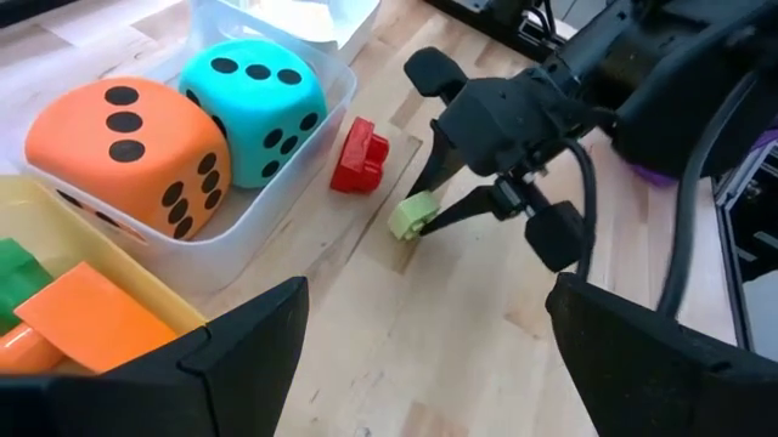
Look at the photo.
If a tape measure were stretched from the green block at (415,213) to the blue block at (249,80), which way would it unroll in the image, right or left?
Left
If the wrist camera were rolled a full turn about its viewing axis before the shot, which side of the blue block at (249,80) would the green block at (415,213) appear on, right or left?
Right
